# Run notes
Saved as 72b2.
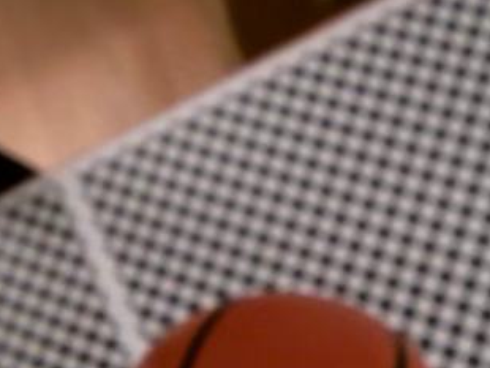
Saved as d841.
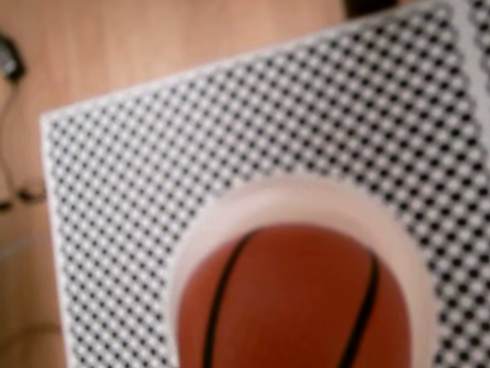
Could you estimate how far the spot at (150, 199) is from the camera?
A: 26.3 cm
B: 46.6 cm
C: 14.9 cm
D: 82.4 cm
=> A
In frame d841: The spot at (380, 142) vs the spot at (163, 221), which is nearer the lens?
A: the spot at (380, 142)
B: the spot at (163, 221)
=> A
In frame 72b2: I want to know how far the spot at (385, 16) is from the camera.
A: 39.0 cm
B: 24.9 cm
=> B
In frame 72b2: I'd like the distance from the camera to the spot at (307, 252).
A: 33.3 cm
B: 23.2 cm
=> B
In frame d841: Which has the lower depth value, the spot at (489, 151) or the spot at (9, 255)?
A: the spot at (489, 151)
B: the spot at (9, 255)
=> A
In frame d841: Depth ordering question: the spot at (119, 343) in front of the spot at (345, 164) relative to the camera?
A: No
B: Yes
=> A
